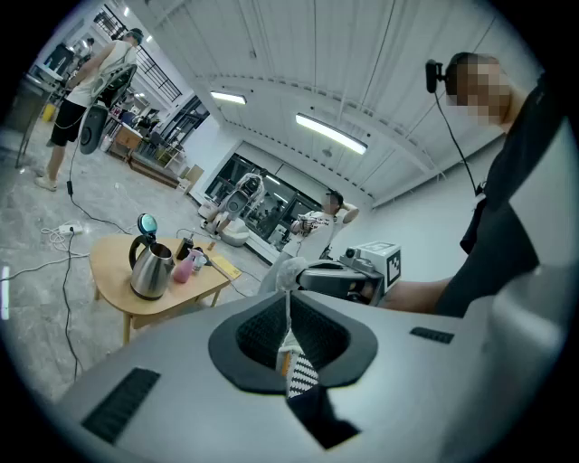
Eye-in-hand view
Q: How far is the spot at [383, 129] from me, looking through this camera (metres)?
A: 1.376 metres
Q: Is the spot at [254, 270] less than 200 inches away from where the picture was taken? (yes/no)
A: Yes
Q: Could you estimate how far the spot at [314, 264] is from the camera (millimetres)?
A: 229 millimetres
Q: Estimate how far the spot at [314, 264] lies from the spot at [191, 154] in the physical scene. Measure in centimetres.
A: 562.6 centimetres
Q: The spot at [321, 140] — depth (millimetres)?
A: 2513 millimetres
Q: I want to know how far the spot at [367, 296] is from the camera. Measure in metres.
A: 0.192 metres
